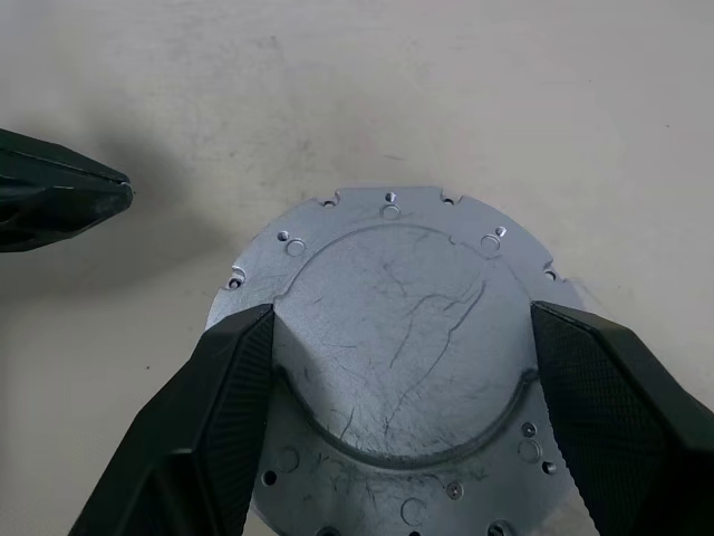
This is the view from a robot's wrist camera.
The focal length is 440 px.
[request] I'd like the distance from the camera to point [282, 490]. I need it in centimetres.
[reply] 8 cm
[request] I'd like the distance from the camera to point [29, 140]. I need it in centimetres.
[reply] 12 cm
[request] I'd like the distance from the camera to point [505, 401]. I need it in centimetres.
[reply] 9 cm
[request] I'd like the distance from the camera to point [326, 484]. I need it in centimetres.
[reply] 8 cm
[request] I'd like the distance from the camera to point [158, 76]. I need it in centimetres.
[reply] 18 cm
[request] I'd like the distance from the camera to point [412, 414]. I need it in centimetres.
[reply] 9 cm
